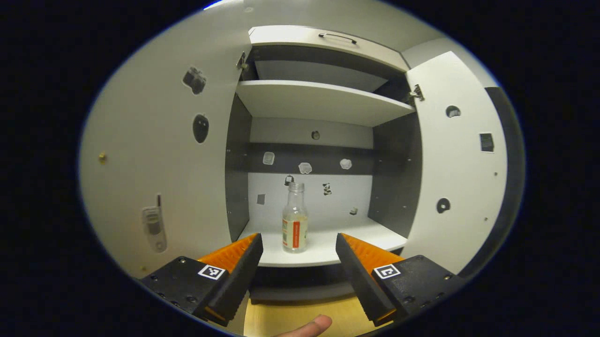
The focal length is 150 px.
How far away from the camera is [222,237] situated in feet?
0.696

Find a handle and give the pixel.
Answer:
[338,37]

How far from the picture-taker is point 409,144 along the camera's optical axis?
1.118 feet

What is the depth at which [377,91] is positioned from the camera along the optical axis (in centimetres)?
46.2

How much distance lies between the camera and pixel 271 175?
506 mm

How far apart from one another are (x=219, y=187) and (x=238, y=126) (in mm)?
212

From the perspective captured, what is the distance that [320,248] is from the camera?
340 mm

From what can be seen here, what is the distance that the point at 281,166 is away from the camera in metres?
0.510

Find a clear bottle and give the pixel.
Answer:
(295, 220)

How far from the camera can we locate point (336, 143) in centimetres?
53.5

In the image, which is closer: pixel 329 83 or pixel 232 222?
pixel 232 222

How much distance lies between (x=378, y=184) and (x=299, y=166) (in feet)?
1.003

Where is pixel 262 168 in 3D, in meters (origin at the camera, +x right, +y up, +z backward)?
(-0.126, 0.011, -0.502)

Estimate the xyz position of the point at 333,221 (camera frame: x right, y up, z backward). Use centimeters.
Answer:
(13.4, -22.1, -54.1)

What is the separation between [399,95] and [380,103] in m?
0.132

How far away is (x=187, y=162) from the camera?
128 millimetres

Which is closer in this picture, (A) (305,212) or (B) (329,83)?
(A) (305,212)

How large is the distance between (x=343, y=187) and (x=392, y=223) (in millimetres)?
238

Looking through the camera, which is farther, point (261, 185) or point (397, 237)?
point (261, 185)
